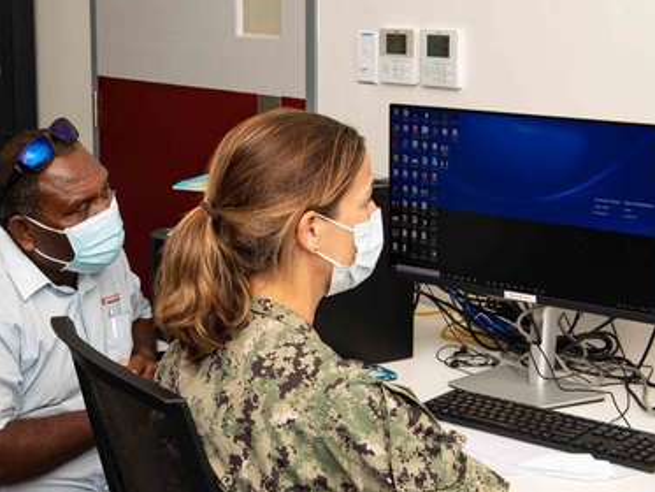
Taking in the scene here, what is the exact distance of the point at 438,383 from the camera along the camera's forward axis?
2.54 metres

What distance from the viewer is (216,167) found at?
1.91 metres

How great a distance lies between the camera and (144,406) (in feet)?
5.70

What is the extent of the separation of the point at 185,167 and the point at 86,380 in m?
1.81

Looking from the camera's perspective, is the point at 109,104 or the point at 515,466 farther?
the point at 109,104

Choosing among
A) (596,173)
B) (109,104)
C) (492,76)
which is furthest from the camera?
(109,104)

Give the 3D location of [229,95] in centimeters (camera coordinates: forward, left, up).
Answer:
(350, 24, 36)

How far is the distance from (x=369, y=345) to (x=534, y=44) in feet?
2.08

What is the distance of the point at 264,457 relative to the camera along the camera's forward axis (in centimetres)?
174

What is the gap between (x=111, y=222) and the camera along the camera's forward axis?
2449 mm

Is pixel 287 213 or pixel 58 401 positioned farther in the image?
pixel 58 401

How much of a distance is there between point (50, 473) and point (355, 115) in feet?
3.68

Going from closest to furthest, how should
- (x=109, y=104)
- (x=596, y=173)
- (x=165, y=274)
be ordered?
(x=165, y=274) → (x=596, y=173) → (x=109, y=104)

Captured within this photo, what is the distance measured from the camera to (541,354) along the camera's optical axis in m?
2.50

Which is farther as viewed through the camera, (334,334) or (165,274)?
(334,334)

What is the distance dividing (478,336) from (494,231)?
373 millimetres

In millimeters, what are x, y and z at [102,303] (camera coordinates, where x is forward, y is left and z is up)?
(2589, 404, -103)

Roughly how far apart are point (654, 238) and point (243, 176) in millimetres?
749

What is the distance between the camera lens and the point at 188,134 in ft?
12.0

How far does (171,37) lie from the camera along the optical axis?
3651mm

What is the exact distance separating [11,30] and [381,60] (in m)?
1.57

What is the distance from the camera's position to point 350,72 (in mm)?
3145

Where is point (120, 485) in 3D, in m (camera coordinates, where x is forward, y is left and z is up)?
(1.97, 0.28, -0.33)
